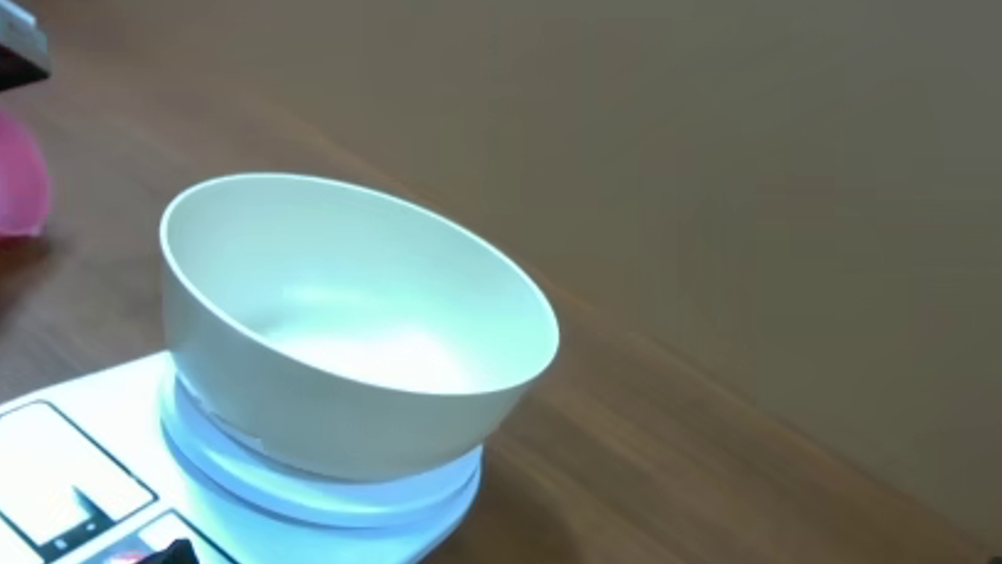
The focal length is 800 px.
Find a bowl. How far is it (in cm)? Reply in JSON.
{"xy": [365, 331], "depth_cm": 39.9}
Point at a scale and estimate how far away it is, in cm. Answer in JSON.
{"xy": [60, 486], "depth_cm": 27.9}
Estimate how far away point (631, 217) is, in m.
0.645
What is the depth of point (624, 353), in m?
0.613
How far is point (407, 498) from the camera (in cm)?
32.1
